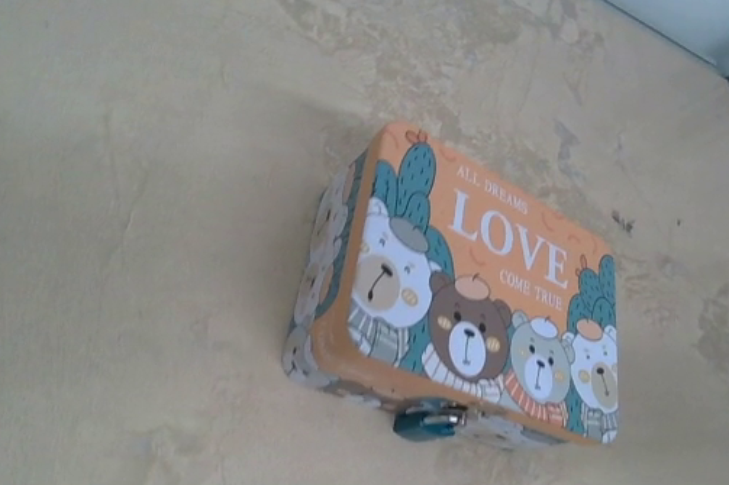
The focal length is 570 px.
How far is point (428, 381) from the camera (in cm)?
25.2
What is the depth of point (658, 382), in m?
0.47
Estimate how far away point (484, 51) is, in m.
0.47
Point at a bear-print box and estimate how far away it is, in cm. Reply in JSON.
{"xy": [452, 296], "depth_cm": 27.1}
